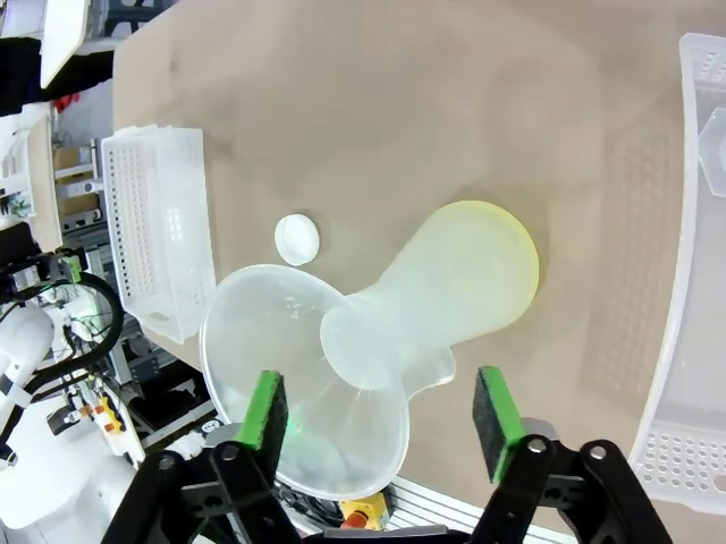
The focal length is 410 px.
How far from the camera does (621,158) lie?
0.784ft

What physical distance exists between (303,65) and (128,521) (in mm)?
400

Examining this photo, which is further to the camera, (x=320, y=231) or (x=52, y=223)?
(x=52, y=223)

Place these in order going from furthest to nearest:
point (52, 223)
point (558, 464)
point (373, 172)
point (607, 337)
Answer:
point (52, 223) → point (373, 172) → point (607, 337) → point (558, 464)

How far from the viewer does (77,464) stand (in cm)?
273.1

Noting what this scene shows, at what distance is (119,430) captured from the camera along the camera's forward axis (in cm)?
149.3

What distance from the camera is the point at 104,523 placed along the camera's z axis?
20.49 inches

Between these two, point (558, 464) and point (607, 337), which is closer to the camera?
point (558, 464)

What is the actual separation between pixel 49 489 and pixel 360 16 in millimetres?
4037

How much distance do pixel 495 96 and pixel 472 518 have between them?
2.013ft

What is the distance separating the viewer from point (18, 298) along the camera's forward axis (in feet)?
1.120

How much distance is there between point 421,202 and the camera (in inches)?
13.35

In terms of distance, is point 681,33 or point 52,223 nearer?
point 681,33

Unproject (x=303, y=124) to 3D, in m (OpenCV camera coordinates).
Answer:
(-0.062, -0.154, 0.387)

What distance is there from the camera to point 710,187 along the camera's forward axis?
204mm

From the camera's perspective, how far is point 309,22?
349 mm

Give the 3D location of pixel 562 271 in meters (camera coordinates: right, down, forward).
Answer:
(0.148, -0.005, 0.286)

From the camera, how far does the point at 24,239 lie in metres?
0.350

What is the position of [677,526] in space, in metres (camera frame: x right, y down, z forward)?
(0.300, 0.239, 0.256)

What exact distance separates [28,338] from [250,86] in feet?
1.515

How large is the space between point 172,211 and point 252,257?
120 millimetres

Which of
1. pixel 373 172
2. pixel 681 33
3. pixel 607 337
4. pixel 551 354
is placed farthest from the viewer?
pixel 373 172

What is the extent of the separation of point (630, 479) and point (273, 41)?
0.457m
